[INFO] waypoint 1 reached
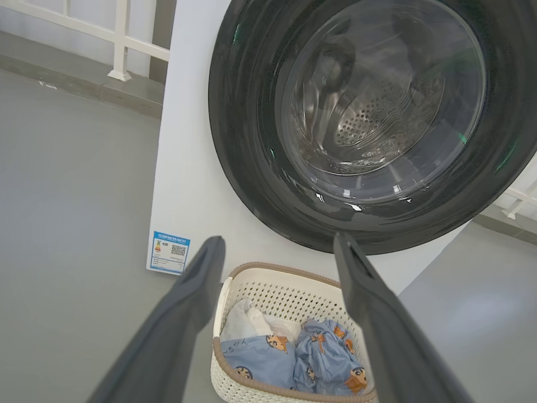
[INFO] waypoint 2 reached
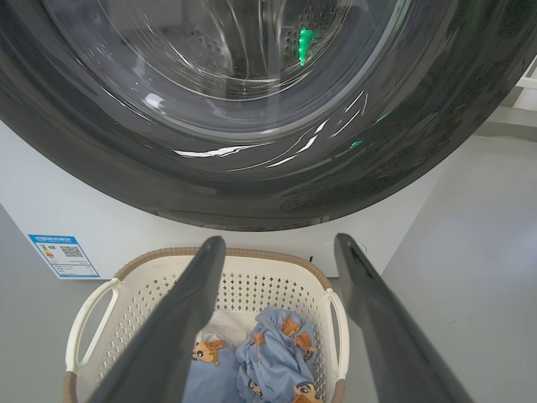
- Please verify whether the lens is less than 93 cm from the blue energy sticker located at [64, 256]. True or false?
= True.
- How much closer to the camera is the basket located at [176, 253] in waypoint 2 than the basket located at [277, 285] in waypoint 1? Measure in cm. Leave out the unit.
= 15.9
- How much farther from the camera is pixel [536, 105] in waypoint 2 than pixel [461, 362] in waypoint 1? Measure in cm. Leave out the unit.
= 55.0
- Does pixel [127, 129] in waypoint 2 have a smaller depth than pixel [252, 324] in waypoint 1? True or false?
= True.
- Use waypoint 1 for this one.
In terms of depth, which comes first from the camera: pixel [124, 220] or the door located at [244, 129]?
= door located at [244, 129]
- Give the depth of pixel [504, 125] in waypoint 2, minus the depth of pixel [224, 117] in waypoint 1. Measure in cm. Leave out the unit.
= 74.1
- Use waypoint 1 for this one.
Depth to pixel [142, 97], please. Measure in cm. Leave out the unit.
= 110.7
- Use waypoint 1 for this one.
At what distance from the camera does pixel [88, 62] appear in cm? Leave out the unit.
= 119.5
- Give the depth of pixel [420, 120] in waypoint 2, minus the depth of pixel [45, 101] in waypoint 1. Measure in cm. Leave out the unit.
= -74.2
